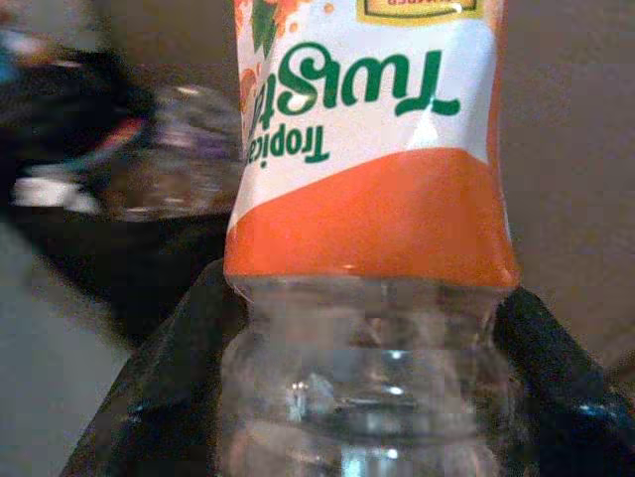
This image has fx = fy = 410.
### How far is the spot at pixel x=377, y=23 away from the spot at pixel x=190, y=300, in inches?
2.3

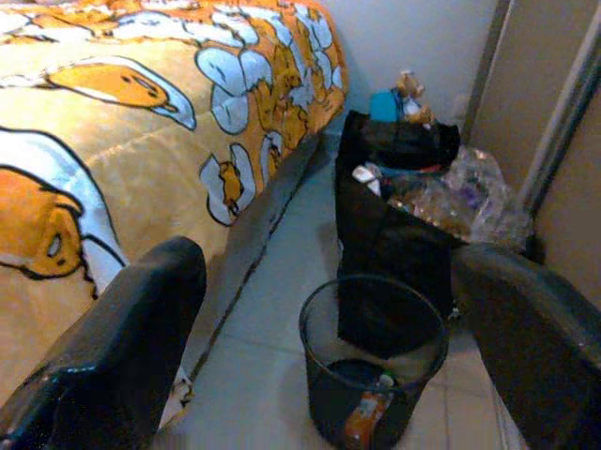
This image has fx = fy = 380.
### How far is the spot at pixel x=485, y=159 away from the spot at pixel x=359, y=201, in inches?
10.9

